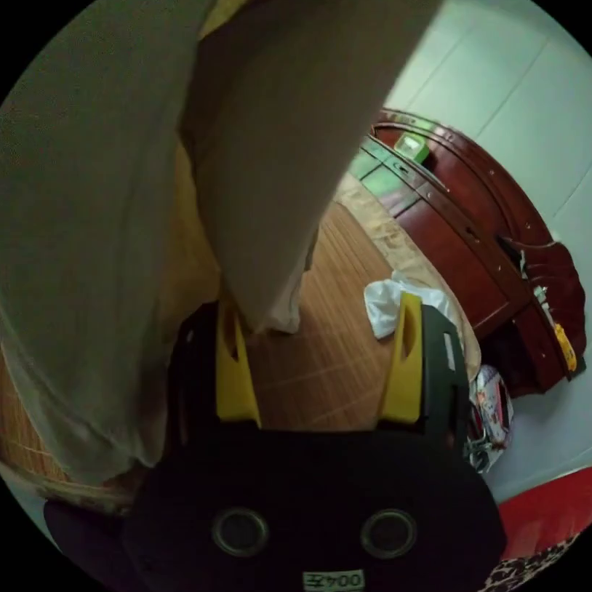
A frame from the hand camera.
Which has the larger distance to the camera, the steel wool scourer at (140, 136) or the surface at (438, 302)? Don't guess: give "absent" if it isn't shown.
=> absent
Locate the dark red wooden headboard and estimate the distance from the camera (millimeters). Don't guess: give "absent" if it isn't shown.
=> (473, 229), 583 mm
